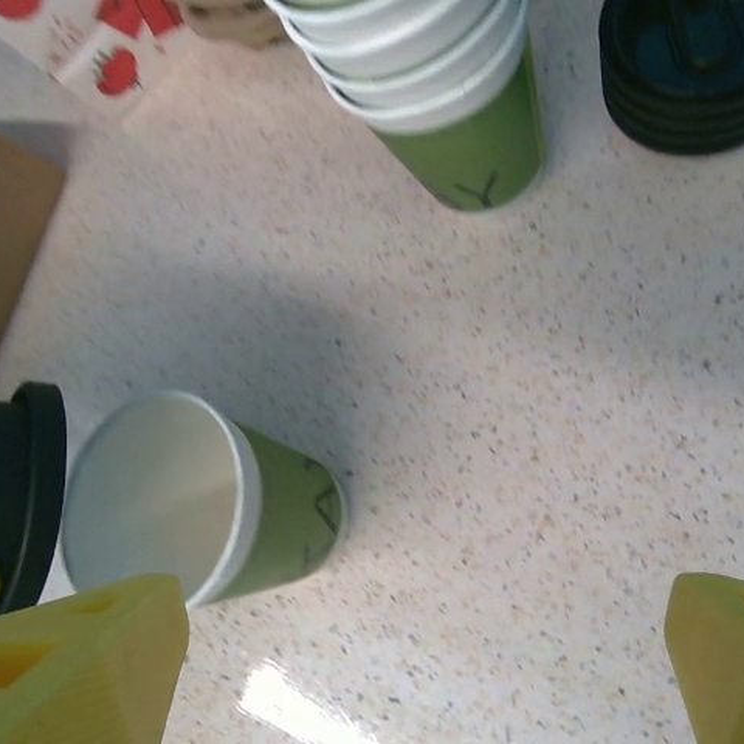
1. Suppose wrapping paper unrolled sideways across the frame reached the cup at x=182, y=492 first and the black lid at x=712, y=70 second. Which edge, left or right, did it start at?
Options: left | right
left
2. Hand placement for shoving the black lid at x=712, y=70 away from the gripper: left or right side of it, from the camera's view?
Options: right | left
left
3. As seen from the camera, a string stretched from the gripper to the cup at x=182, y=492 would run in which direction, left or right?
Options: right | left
left
